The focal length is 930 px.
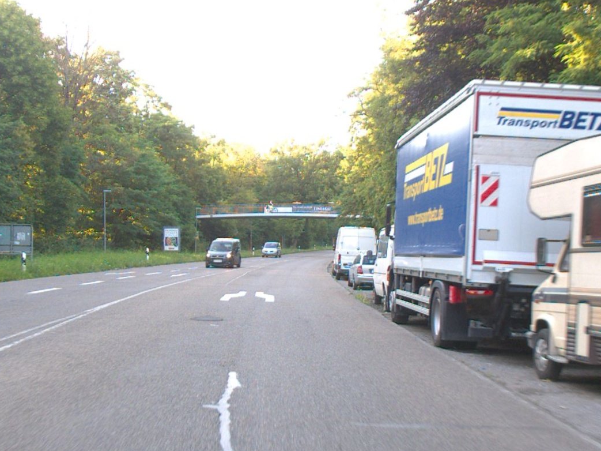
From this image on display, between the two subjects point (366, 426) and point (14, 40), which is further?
point (14, 40)

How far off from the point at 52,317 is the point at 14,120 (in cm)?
4146

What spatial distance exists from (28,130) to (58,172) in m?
4.39

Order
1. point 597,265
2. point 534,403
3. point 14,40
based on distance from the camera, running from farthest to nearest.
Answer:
point 14,40 > point 597,265 > point 534,403

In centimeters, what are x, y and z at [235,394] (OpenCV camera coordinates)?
(-66, 165, 945)

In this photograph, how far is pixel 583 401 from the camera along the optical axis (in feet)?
32.8

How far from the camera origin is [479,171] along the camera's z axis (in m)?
13.5

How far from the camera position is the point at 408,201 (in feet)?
62.7

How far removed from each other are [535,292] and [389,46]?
1480 inches

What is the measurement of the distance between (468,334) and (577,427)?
23.1 feet

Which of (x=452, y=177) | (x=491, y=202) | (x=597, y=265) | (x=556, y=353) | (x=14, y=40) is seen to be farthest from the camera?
(x=14, y=40)

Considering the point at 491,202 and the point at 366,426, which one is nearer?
the point at 366,426

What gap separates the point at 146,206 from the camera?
78844mm

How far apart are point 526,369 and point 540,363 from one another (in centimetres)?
54

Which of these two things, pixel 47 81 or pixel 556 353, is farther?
pixel 47 81

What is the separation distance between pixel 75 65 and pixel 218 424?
223ft

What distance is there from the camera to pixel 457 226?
554 inches

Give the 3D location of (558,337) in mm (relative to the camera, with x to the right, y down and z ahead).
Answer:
(3184, 1319, 11625)

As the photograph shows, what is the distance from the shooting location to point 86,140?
78.4 meters

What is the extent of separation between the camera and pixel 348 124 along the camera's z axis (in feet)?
260

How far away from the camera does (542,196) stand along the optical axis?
1203cm

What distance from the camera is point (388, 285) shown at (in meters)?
25.3

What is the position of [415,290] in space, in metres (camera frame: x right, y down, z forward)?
(2.29, 1.24, 18.65)
